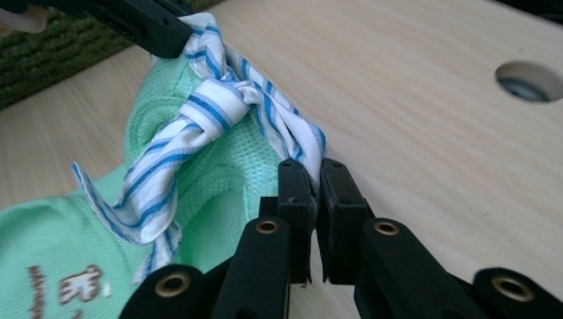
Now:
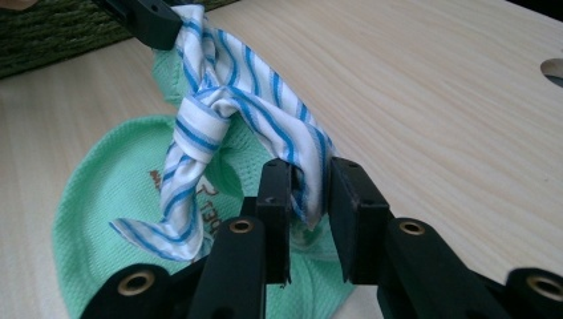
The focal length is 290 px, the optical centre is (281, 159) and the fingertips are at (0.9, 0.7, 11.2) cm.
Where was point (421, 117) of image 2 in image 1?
[361, 147]
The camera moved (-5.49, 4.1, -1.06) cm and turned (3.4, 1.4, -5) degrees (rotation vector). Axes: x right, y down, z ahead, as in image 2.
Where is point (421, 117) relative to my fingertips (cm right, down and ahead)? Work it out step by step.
In image 1: (361, 147)
Lens distortion: small
Without the rotation = (361, 147) rotated by (-3.4, -1.4, 5) degrees = (353, 171)
Shift in x = 353 - 421 = -68 px
Pixels from centre = 353 - 281 = 72 px
Depth = (focal length * move right - pixels from centre * move ahead) / shift = (290 * (-5.49) - 72 * (-1.06)) / (-68) = (-1592.1 - (-76.32)) / (-68) = -1515.78 / (-68) = 22.3 cm
Right of the camera = (x - centre x) * depth / focal length = (421 - 281) * 22.3 / 290 = 10.8 cm
Down from the camera = (y - centre y) * depth / focal length = (117 - 159) * 22.3 / 290 = -3.2 cm
Offset = (right, down, depth) - fingertips = (10.8, -3.2, 22.3) - (0.9, 0.7, 11.2) = (9.9, -3.9, 11.1) cm
Is that point where the fingertips would close? no
